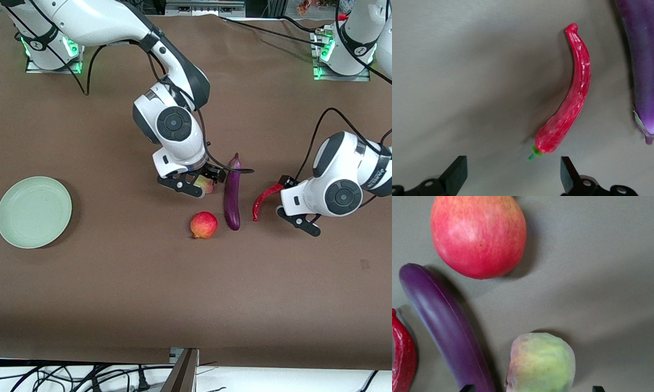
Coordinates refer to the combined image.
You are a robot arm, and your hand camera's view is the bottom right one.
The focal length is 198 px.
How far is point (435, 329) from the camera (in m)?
0.197
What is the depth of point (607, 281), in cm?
20.2
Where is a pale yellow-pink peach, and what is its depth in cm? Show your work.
Pixel: (539, 372)
Opposite edges: (508, 368), (573, 379)
Apparent size = √((573 - 508)² + (379 - 368)²) = 66 px
Physical size ≈ 6.1 cm
Depth = focal length · physical size / apparent size = 198 · 6.1 / 66 = 18.3 cm
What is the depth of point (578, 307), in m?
0.212
